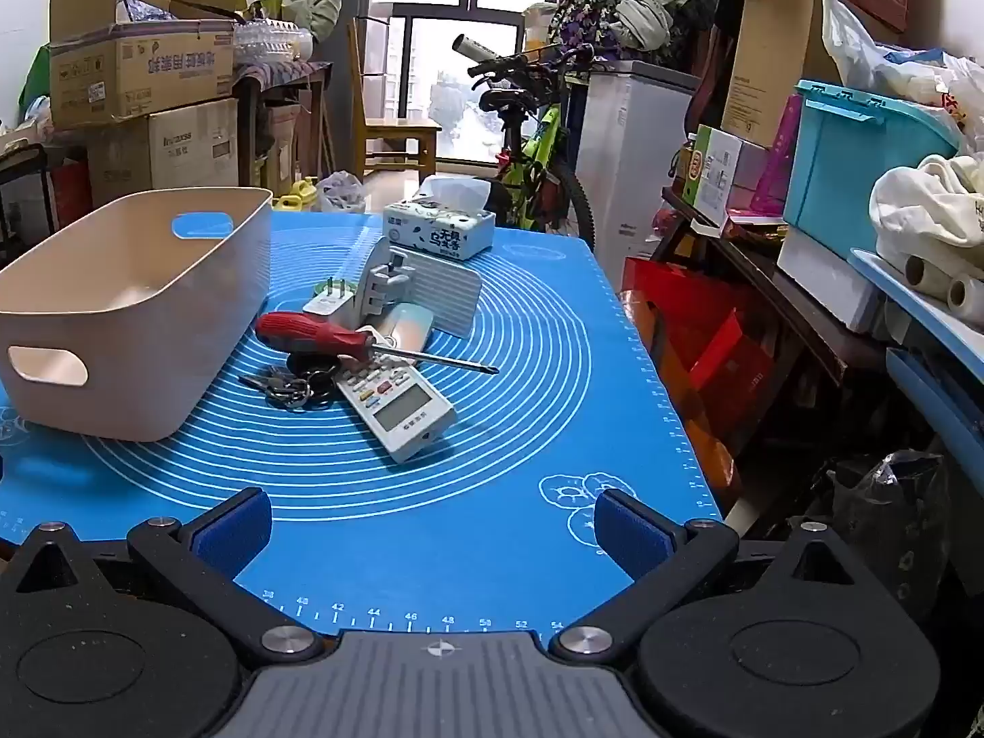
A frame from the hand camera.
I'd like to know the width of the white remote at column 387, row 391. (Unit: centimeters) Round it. Around 5 centimeters.
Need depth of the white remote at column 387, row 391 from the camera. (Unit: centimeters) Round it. Around 37 centimeters.
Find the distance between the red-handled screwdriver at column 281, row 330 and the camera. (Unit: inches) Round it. Around 15 inches.
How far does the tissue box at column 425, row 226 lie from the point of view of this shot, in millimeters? Around 651 millimeters.
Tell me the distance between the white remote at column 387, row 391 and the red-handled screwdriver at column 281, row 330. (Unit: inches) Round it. Around 4 inches.
